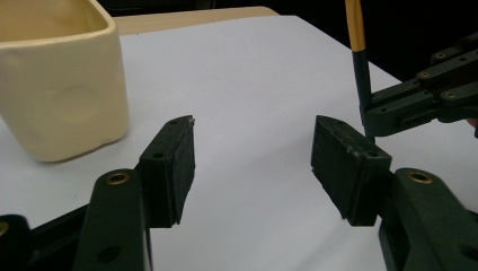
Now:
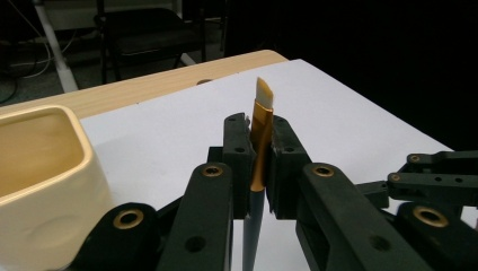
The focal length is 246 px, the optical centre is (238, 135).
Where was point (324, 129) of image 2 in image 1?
[318, 73]
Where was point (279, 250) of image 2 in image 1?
[279, 159]
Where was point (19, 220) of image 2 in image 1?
[48, 74]
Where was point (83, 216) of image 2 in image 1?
[102, 94]
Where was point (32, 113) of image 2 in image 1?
out of view
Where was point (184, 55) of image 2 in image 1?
hidden
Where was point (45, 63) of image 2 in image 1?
hidden
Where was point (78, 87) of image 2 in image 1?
hidden
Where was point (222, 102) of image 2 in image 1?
[222, 41]
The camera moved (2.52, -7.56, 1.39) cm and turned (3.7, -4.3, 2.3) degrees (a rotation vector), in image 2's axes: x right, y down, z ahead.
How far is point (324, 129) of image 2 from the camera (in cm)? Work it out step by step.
Match in image 1: (318, 73)
Lens distortion: small
With the camera's turn undone = (318, 73) rotated by (-3.7, 4.3, -2.3) degrees = (335, 85)
Parallax in y = 85 - 129 = -44 px
Pixels from centre = 85 - 135 = -50 px
Depth = (focal length * move down - pixels from centre * move ahead) / parallax = (246 * (-7.56) - (-50) * 1.39) / (-44) = (-1859.76 - (-69.5)) / (-44) = -1790.26 / (-44) = 40.7 cm
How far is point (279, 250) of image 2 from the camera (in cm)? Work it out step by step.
Match in image 1: (279, 159)
Lens distortion: small
With the camera's turn undone = (279, 159) rotated by (-3.7, 4.3, -2.3) degrees = (300, 174)
Parallax in y = 174 - 250 = -76 px
Pixels from centre = 174 - 135 = 39 px
Depth = (focal length * move down - pixels from centre * move ahead) / parallax = (246 * (-7.56) - 39 * 1.39) / (-76) = (-1859.76 - 54.21) / (-76) = -1913.97 / (-76) = 25.2 cm
